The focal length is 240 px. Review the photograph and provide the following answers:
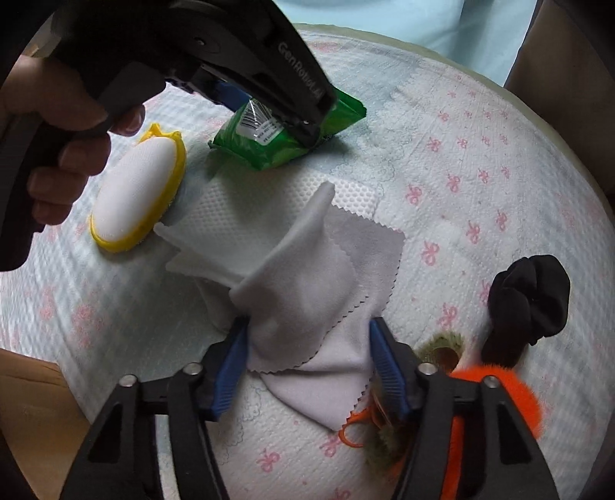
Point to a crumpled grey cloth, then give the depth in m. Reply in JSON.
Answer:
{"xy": [308, 292], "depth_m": 0.098}

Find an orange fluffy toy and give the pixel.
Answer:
[511,392]

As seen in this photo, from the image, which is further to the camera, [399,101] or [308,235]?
[399,101]

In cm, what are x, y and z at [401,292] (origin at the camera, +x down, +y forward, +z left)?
(1.6, 11.9, -5.0)

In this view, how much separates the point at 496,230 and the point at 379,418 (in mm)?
143

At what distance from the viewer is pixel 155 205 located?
0.421ft

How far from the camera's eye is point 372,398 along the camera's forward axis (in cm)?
9.9

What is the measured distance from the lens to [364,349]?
10.7 centimetres

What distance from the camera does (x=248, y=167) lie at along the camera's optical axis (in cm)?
14.5

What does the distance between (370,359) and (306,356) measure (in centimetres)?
3.1

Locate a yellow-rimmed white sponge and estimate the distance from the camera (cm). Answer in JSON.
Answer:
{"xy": [134, 196], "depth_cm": 13.2}

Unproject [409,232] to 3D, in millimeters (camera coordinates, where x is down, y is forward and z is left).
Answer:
(-18, 129, -60)

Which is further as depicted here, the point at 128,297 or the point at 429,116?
the point at 429,116

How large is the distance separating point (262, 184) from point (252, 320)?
0.281ft

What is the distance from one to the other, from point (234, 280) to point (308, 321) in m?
0.04

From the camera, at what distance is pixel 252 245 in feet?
0.42

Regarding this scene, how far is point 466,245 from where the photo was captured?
0.408 feet

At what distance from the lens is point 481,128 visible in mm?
161

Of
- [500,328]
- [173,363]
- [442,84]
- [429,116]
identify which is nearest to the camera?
[500,328]

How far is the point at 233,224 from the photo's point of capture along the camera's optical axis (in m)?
0.14

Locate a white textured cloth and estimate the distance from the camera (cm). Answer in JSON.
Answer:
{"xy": [231, 215], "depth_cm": 13.7}
